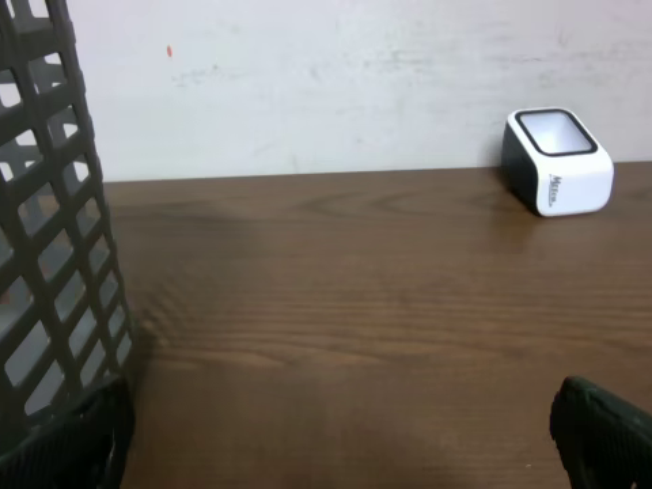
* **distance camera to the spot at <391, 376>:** 0.299 metres
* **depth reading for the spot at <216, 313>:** 0.365 metres
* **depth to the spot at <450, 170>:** 0.592 metres
